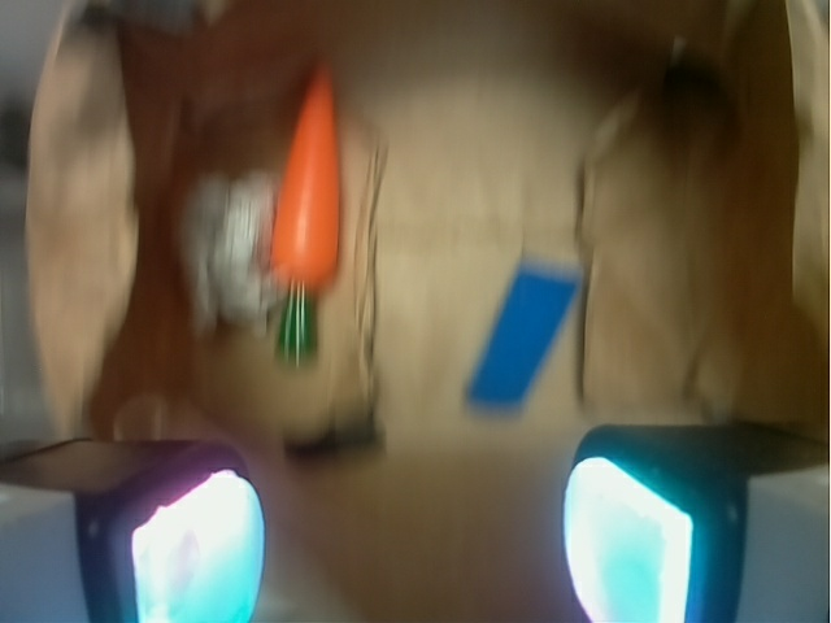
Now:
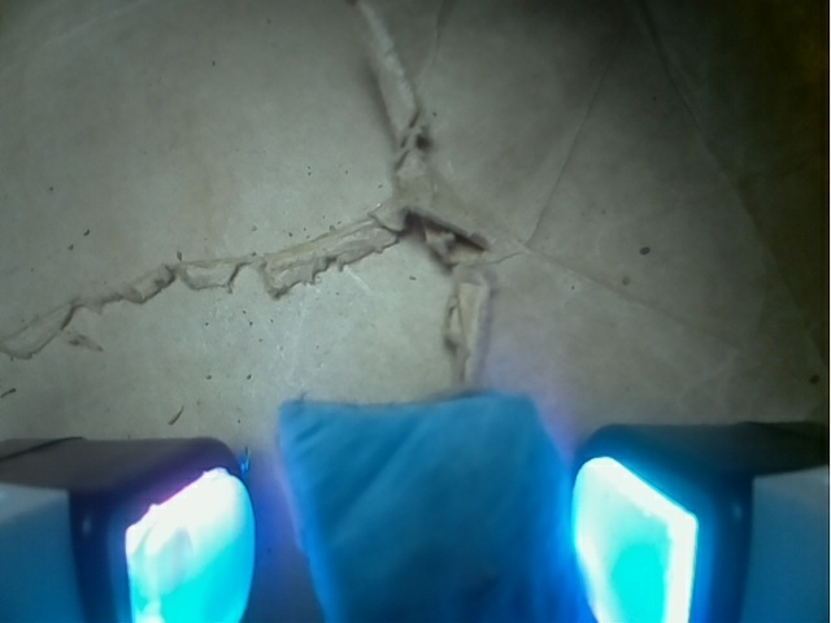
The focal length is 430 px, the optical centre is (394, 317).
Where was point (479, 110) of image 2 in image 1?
[611, 208]
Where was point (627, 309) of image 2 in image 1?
[632, 287]
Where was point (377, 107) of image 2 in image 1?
[577, 193]
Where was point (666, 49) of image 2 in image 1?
[686, 202]
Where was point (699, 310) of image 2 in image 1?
[654, 294]
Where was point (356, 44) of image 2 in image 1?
[577, 166]
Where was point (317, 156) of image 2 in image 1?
[552, 205]
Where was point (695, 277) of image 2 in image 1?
[658, 284]
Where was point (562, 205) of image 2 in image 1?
[625, 248]
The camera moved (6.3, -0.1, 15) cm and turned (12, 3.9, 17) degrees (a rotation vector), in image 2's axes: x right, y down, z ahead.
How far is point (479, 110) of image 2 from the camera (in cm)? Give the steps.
In image 1: (611, 208)
Lens distortion: small
Without the rotation = (611, 208) rotated by (-12, -3.9, -17) degrees = (542, 251)
Shift in y = 251 - 110 = 141 px
Pixels from centre = 251 - 317 = -66 px
Depth = (focal length * move down - pixels from centre * move ahead) / shift = (430 * (-0.1) - (-66) * 15) / 141 = (-43 - (-990)) / 141 = 947 / 141 = 6.7 cm
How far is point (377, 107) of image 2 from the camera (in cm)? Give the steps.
In image 1: (577, 193)
Lens distortion: small
Without the rotation = (577, 193) rotated by (-12, -3.9, -17) degrees = (508, 247)
Shift in y = 247 - 107 = 140 px
Pixels from centre = 247 - 317 = -70 px
Depth = (focal length * move down - pixels from centre * move ahead) / shift = (430 * (-0.1) - (-70) * 15) / 140 = (-43 - (-1050)) / 140 = 1007 / 140 = 7.2 cm
